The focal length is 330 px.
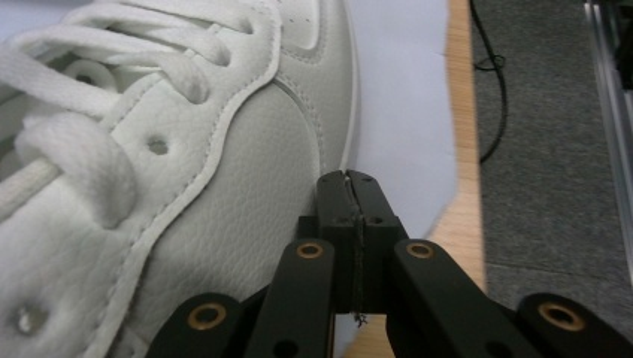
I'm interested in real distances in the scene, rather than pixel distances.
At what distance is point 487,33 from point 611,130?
0.441m

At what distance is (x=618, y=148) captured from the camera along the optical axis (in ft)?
2.864

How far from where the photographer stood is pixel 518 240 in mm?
795

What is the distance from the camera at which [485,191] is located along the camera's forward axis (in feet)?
2.747

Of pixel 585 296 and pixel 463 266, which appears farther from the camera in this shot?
pixel 585 296

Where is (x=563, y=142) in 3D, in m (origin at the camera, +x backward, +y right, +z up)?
(-0.881, 0.678, 0.099)

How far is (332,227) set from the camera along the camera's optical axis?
78 millimetres

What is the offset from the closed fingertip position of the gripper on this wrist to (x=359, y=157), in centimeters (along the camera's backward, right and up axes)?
(-4.4, 1.2, 1.7)

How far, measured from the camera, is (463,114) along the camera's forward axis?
181 mm

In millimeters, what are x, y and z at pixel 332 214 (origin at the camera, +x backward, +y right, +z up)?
(-83, 4, -9)

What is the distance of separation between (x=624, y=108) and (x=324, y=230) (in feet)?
4.027

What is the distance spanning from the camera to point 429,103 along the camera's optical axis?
0.165m

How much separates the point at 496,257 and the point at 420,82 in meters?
0.764

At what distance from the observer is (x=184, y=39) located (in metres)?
0.087

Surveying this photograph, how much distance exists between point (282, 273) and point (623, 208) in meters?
1.095

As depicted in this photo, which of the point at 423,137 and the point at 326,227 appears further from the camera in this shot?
the point at 423,137

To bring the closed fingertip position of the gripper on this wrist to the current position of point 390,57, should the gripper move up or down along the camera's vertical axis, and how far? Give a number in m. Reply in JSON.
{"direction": "up", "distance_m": 0.072}

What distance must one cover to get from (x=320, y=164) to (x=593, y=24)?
133.9cm

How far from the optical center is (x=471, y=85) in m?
0.188

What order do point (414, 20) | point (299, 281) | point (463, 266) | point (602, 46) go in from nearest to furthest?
point (299, 281), point (463, 266), point (414, 20), point (602, 46)

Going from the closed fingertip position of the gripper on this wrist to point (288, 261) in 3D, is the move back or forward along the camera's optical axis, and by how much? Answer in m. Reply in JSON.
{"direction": "back", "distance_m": 0.045}

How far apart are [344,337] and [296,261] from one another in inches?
2.59

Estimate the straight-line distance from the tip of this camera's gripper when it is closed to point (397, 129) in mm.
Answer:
65

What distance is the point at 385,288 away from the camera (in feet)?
0.255

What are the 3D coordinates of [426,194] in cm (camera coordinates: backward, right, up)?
(-15.0, 5.1, -0.7)

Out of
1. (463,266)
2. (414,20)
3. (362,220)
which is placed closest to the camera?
(362,220)

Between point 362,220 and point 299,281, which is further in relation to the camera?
point 362,220
